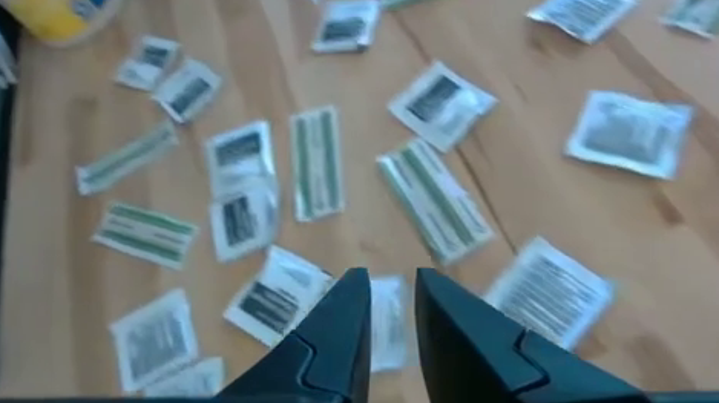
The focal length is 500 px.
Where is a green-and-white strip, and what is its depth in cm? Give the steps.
Position in the image: (440, 207)
Opposite edges: (409, 214), (457, 184)
Size in pixels = √((457 − 409)² + (214 − 184)²) = 57 px
True size ≈ 3.5 cm
Distance from the camera = focal length × true size ÷ size in pixels = 500 × 3.5 ÷ 57 = 30.7 cm
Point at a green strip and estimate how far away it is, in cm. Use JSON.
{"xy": [147, 218], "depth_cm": 37.7}
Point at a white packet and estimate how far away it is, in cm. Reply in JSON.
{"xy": [627, 137], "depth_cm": 29.2}
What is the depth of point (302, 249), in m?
0.33
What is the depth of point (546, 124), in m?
0.31
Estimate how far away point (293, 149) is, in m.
0.36
